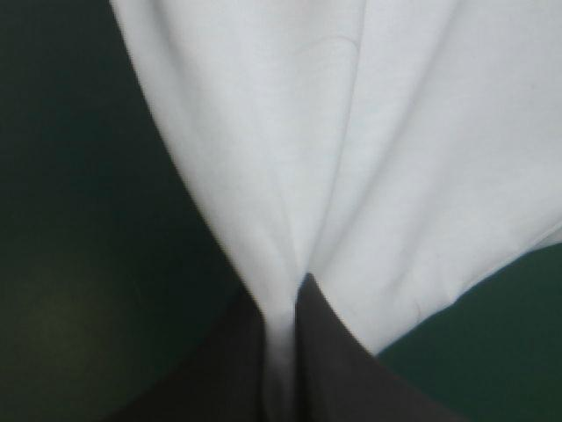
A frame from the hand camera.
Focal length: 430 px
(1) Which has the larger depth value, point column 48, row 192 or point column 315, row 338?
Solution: point column 48, row 192
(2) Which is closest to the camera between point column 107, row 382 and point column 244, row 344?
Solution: point column 244, row 344
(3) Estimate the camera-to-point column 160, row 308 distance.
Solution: 202 millimeters
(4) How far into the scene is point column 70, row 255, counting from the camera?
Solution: 200 millimeters
